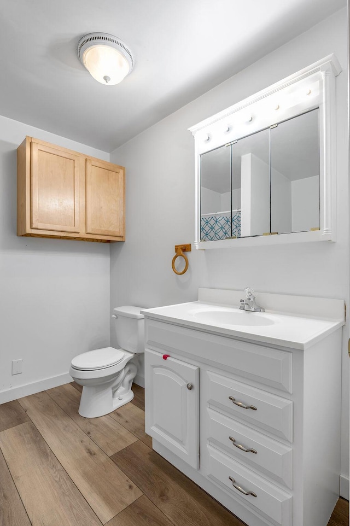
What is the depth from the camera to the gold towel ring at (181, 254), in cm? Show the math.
Edge pixels: (183, 244), (178, 275)
True size across the line of sight ≈ 24.3 cm
Size in the image = √((183 − 178)² + (275 − 244)²) = 31 px
Focal length ≈ 260 px
Distance = focal length × true size ÷ size in the image = 260 × 24.3 ÷ 31 = 203.8 cm
